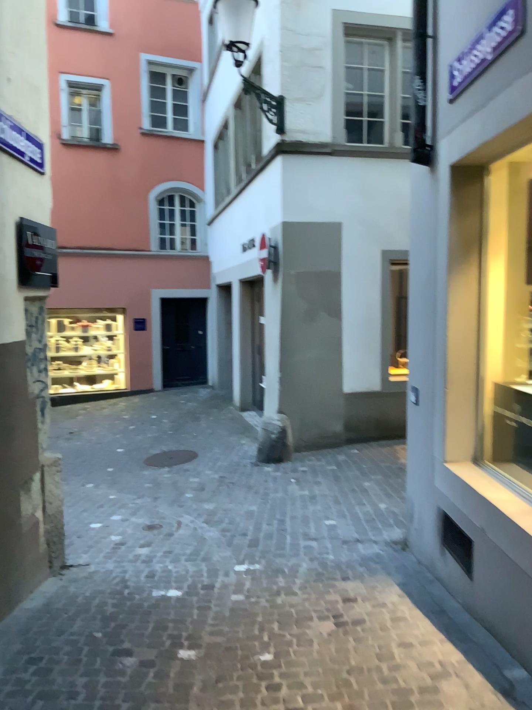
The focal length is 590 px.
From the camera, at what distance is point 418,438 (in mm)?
3945

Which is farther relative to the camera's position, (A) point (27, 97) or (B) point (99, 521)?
(B) point (99, 521)

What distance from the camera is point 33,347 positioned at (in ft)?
12.6

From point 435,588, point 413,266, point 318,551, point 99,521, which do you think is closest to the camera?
point 435,588

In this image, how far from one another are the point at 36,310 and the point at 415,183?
8.50 feet

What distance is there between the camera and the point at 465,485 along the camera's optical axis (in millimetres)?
3123

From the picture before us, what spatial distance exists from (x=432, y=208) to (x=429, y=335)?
0.77 m

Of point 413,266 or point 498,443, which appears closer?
point 498,443

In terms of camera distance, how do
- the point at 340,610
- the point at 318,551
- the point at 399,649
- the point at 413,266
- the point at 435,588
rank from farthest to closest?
the point at 318,551 → the point at 413,266 → the point at 435,588 → the point at 340,610 → the point at 399,649

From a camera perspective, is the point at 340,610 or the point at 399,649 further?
the point at 340,610

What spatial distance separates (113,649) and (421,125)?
11.0 feet

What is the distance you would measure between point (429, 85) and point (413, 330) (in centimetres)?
152

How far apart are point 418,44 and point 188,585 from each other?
11.8 ft

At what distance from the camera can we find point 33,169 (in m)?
3.62

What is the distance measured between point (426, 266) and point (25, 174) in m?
2.52

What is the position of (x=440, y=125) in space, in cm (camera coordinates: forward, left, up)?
(335, -99, 125)

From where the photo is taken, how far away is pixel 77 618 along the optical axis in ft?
10.2

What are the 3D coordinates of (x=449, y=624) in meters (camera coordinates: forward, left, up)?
(2.92, -0.91, -1.36)

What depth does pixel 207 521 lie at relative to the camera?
4.98 metres

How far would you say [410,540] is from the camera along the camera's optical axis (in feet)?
13.5

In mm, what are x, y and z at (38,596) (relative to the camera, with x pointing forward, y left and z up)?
(3430, 1307, -1439)

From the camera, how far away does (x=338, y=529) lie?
4.63m

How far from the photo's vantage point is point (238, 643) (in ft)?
9.35
